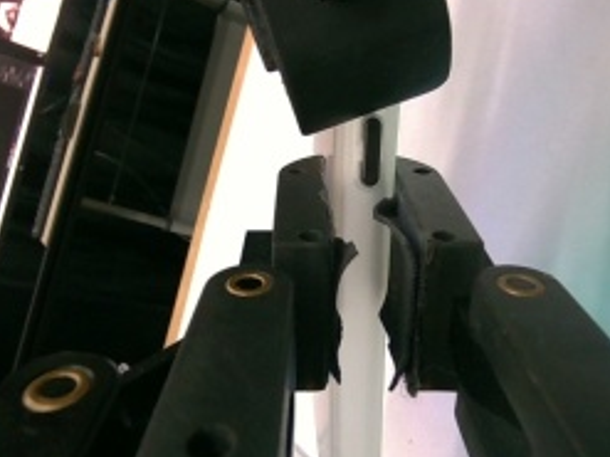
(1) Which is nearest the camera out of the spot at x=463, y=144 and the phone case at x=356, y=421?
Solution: phone case at x=356, y=421
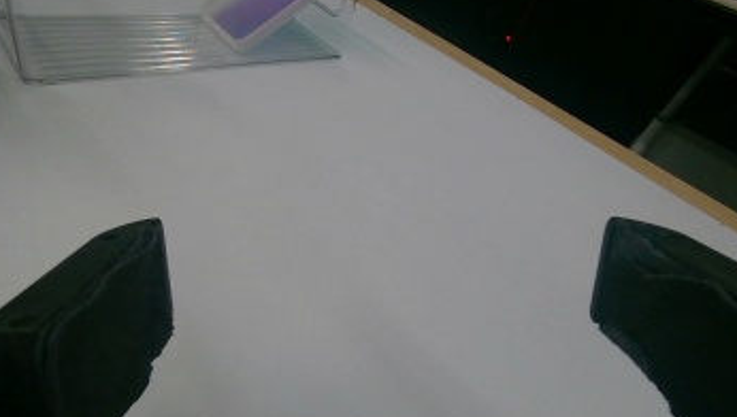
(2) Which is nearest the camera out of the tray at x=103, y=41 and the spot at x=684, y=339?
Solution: spot at x=684, y=339
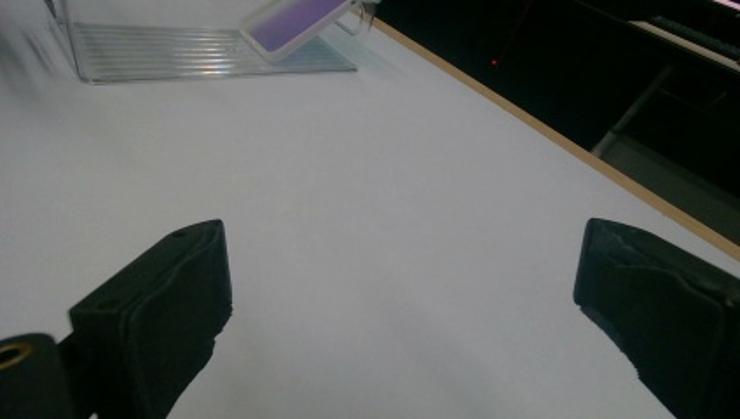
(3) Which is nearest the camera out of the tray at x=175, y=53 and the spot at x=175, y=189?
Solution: spot at x=175, y=189
